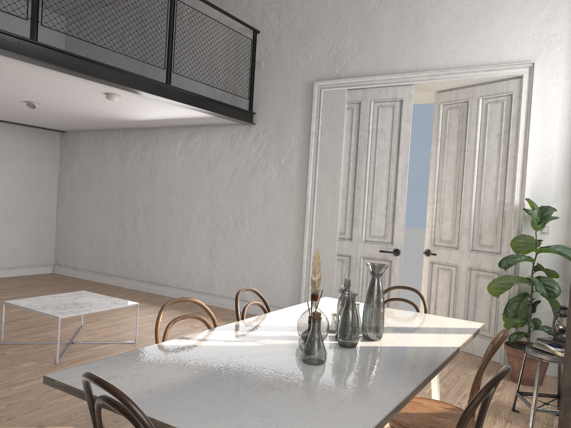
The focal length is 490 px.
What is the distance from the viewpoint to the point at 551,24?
15.2 ft

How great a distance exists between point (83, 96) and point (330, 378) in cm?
452

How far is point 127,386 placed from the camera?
5.58 ft

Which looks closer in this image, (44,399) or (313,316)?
(313,316)

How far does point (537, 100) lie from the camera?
4.70 meters

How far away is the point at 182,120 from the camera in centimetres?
654

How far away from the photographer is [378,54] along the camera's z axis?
5541 millimetres

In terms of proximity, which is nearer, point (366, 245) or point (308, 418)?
point (308, 418)

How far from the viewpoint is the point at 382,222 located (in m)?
5.54

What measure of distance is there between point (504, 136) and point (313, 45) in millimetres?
2481

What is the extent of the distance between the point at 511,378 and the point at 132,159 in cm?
592

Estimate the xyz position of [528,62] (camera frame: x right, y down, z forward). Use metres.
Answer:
(2.31, -1.48, 4.69)

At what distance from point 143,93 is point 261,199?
2.08m

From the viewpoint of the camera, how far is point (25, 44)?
3842mm

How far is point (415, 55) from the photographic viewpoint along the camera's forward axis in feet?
17.4

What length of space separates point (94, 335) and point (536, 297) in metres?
4.35

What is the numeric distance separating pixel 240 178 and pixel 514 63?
3.45m

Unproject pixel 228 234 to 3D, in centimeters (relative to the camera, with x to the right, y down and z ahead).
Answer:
(-77, 22, 664)

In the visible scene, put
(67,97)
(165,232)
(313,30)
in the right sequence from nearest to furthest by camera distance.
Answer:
(67,97) → (313,30) → (165,232)

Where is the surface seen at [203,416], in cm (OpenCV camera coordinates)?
(-25, 60, 151)

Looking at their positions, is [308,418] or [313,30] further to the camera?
[313,30]

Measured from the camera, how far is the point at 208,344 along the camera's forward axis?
7.38ft

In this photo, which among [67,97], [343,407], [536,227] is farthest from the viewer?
[67,97]
